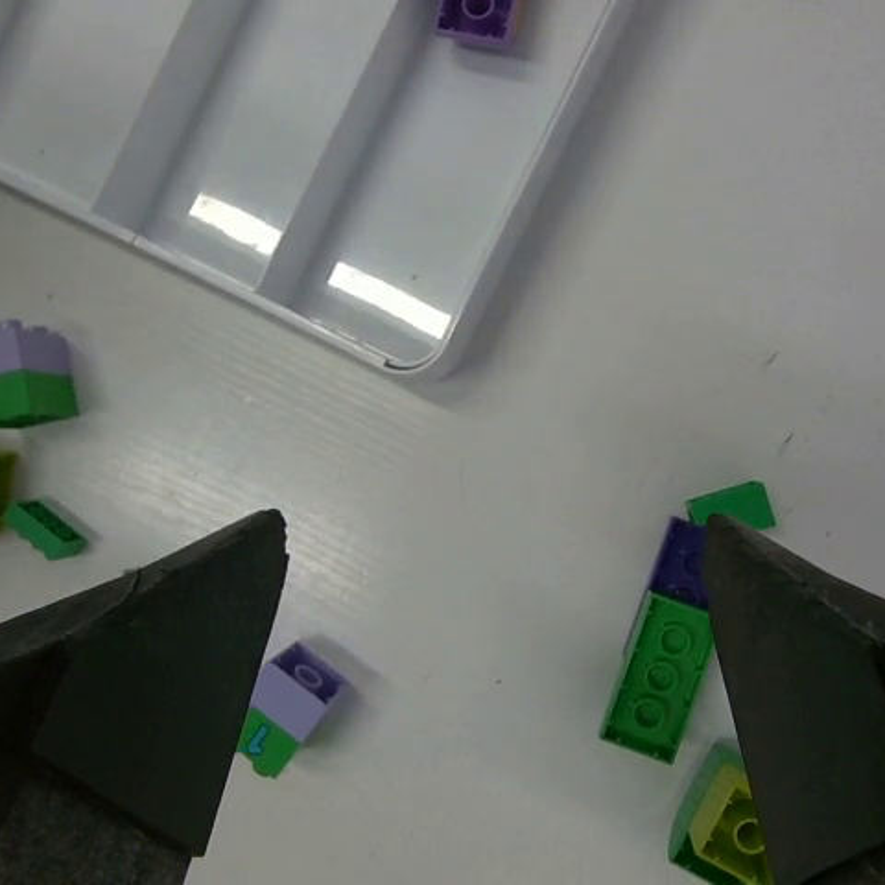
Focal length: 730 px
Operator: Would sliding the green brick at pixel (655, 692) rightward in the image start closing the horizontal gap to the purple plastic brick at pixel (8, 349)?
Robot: no
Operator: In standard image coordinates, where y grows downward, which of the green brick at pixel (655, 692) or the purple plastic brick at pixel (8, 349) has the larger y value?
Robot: the green brick
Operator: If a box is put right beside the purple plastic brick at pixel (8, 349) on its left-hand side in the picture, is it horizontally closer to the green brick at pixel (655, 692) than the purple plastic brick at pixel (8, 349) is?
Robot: no
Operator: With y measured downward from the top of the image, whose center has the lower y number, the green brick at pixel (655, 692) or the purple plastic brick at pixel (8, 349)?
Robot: the purple plastic brick
